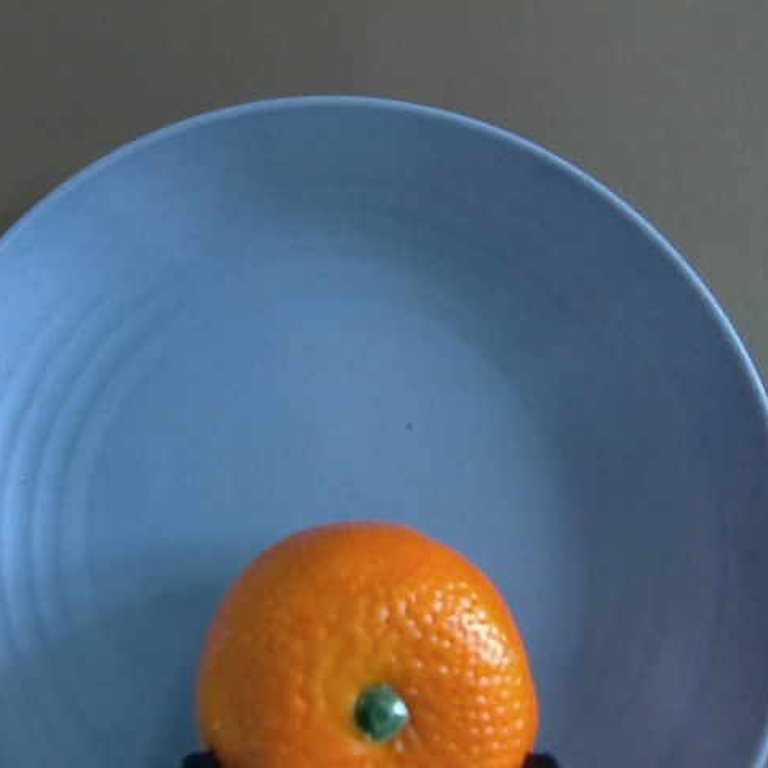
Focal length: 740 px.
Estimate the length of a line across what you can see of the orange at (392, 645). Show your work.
Real size ≈ 6.0 cm
Edges: (205, 645), (522, 645)
Size in the image = 522 - 205 = 317 px
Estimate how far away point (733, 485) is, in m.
0.182
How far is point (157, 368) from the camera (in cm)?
20.8
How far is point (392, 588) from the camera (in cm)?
13.0
